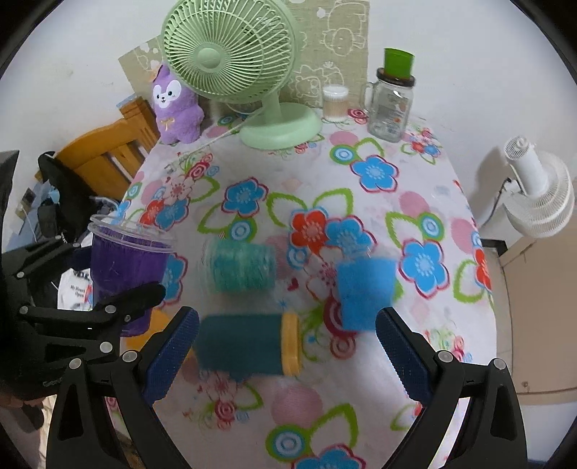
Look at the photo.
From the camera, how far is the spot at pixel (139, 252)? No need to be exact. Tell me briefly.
Approximately 0.12 m.

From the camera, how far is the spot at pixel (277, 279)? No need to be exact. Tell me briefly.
Approximately 0.27 m.

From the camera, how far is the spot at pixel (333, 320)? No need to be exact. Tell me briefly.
Approximately 0.24 m.

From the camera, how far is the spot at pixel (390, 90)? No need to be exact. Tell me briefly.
Approximately 0.28 m.

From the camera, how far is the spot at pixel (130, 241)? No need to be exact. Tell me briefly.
Approximately 0.11 m.

